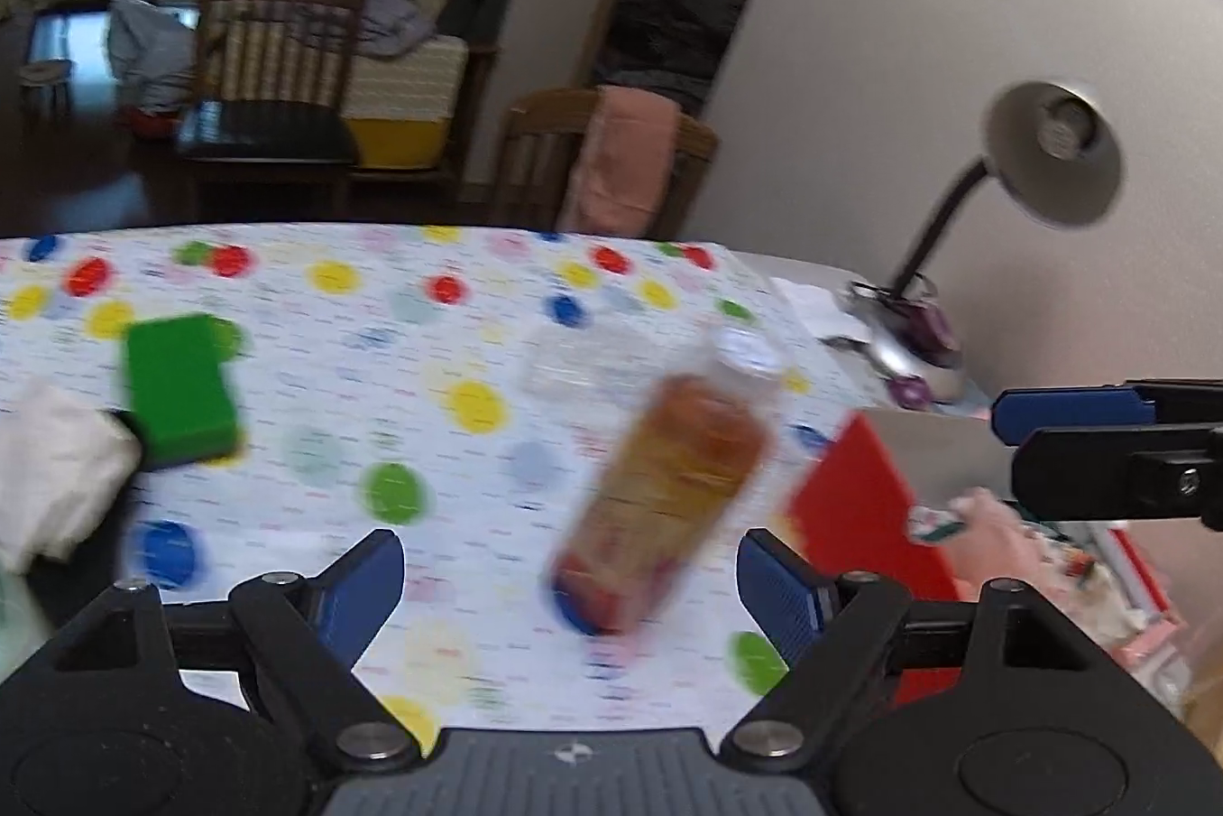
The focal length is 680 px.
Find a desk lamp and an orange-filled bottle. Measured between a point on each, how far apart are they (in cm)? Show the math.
Desk lamp: pixel (1048, 158), depth ≈ 46.2 cm
Orange-filled bottle: pixel (669, 483), depth ≈ 28.9 cm
Gap in the image plane ≈ 44.6 cm
Depth gap = 46.2 - 28.9 = 17.3 cm
Total distance = √(gap in the image plane² + depth gap²) = √(44.6² + 17.3²) = 47.8 cm
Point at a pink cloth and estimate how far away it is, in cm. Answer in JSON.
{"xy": [994, 528], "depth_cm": 36.1}
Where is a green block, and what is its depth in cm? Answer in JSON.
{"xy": [180, 388], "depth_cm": 35.3}
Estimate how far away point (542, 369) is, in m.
0.51
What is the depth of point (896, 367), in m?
0.68
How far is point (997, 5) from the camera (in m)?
0.68
